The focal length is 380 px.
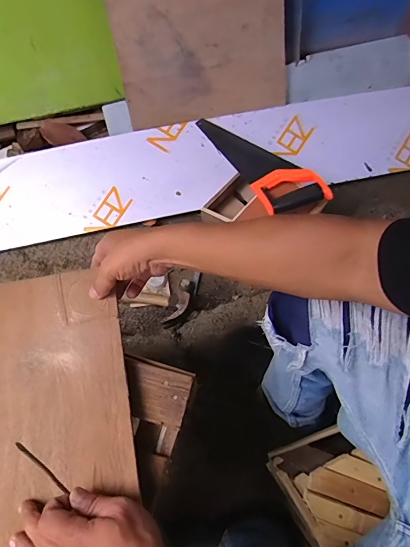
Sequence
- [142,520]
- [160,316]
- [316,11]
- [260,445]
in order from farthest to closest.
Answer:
[316,11], [160,316], [260,445], [142,520]

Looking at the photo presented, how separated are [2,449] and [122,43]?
893 mm

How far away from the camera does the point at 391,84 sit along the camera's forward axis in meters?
1.209

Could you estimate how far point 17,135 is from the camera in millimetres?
1022

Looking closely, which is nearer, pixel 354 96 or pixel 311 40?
pixel 354 96

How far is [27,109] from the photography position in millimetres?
1047

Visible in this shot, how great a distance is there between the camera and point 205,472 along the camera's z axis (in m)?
0.805

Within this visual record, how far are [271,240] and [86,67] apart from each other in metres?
0.911

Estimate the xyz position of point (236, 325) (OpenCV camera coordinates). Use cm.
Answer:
(7.6, 12.6, 91.9)

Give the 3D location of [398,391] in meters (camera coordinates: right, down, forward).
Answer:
(0.207, 0.126, 0.406)

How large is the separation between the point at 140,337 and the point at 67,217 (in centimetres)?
37.2

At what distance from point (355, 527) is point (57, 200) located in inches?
36.44

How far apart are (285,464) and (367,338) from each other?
38.8cm

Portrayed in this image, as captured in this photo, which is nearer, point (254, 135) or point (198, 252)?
point (198, 252)

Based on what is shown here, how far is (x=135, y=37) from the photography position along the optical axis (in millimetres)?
912

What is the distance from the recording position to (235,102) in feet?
3.512

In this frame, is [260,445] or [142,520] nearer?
[142,520]

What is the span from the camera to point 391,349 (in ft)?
1.365

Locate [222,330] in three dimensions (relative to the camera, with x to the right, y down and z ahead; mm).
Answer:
(43, 137, 916)

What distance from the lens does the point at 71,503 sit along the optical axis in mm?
377

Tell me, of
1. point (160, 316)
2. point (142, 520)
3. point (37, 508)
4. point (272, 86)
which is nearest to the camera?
point (142, 520)

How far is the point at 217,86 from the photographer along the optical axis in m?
1.026

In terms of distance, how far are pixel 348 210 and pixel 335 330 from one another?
0.742 metres
